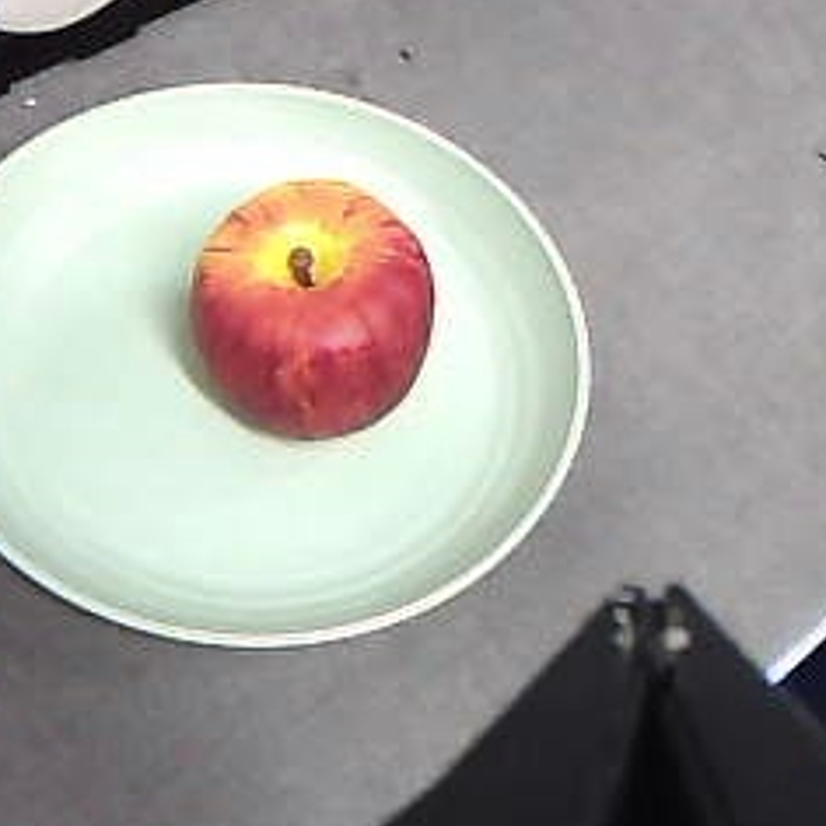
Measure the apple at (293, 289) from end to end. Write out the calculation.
True size ~ 7.4 cm
Edge pixels: (224, 220), (402, 398)
Apparent size = sqrt((402 - 224)**2 + (398 - 220)**2) = 252 px
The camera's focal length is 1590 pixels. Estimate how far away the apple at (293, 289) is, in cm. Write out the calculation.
Distance = focal length * true size / apparent size = 1590 * 7.4 / 252 = 46.7 cm
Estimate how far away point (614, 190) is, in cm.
57.6
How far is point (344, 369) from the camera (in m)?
0.46
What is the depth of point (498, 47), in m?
0.60
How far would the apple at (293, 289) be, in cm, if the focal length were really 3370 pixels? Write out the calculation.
Distance = focal length * true size / apparent size = 3370 * 7.4 / 252 = 99.0 cm
